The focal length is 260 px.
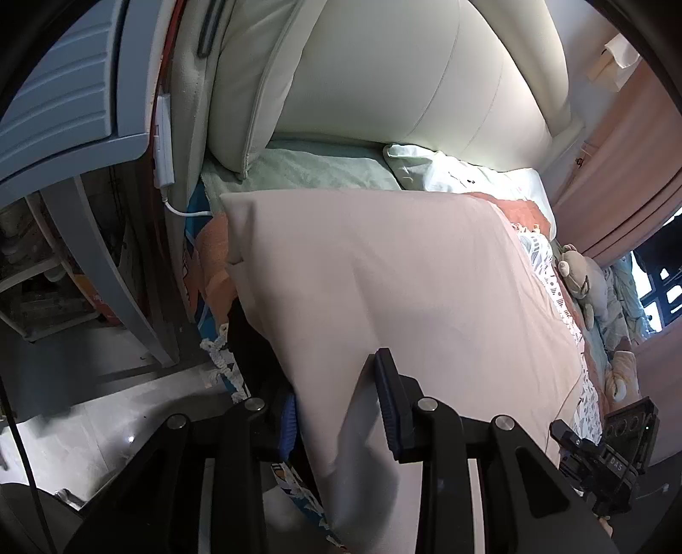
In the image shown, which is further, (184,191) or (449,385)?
(184,191)

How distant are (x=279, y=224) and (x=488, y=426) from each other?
0.358ft

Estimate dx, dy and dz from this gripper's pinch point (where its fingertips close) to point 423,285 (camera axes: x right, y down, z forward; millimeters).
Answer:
(44, -36, 2)

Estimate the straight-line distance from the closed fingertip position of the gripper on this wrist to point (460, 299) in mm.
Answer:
78

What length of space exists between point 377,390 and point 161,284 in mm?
591

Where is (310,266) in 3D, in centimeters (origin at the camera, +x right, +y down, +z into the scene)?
(-1.2, -0.9, 10.8)

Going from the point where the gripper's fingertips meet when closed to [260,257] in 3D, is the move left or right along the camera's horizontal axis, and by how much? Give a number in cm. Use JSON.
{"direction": "left", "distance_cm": 3.1}

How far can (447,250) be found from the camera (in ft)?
0.523

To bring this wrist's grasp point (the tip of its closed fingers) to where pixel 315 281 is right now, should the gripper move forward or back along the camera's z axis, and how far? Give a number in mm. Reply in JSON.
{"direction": "back", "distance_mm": 24}

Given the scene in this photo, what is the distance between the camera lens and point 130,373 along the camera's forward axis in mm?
418

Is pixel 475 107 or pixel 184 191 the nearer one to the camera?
pixel 184 191

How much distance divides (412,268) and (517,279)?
0.141 metres

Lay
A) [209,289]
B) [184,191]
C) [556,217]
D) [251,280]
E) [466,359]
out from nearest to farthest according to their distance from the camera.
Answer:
[251,280]
[466,359]
[209,289]
[184,191]
[556,217]

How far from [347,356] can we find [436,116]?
0.444 m

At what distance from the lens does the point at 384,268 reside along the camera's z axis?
125 mm

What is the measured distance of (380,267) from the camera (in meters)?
0.124

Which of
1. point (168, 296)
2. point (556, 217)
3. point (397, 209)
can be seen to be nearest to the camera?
point (397, 209)

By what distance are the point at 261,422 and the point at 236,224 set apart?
80 mm

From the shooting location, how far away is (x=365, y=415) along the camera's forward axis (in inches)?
3.58

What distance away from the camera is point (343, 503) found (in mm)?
70

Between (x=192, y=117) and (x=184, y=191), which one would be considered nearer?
(x=192, y=117)

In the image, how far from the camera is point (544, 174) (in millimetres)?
1072

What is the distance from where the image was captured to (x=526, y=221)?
52.6 cm

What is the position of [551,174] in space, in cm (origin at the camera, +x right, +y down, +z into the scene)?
(122.8, -65.9, 103.6)

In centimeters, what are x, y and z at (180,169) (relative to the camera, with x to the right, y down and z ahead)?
(-16.2, -12.2, 21.4)

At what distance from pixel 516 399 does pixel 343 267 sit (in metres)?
0.138

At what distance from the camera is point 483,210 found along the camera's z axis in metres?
0.239
